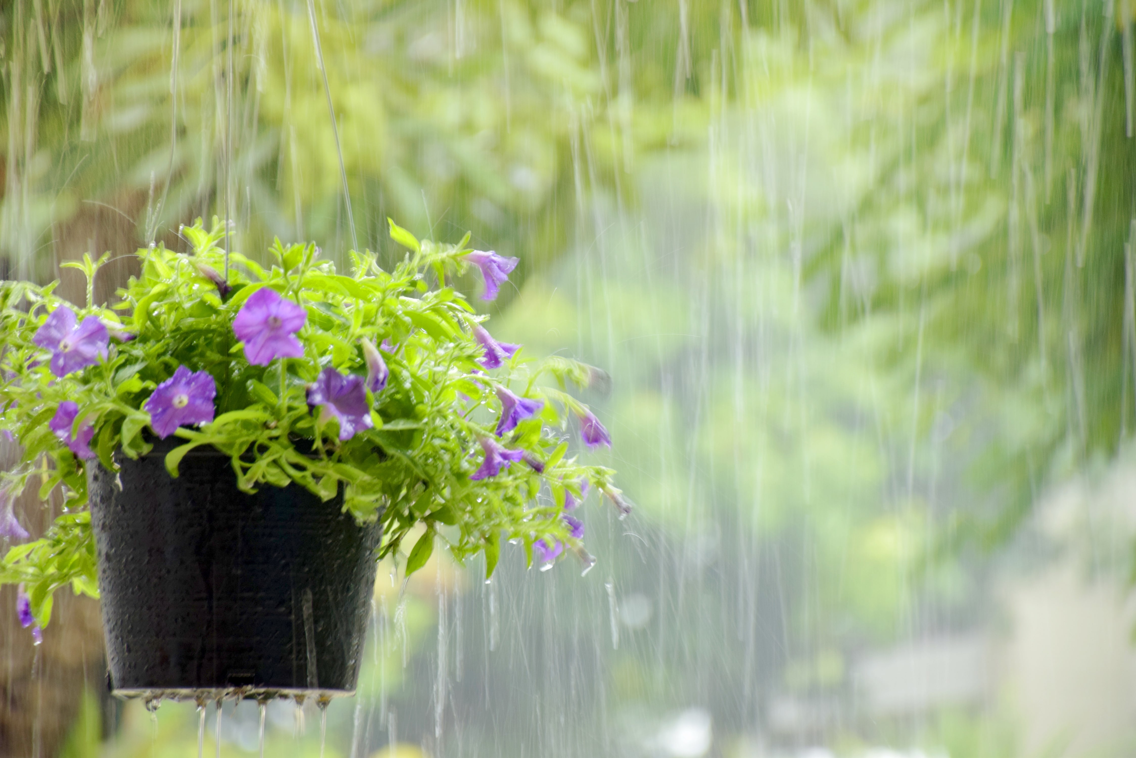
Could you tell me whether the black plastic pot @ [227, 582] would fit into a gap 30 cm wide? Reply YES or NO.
YES
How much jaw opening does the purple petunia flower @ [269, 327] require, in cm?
5.1 cm
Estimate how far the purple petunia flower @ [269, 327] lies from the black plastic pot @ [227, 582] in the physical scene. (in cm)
19.0 cm
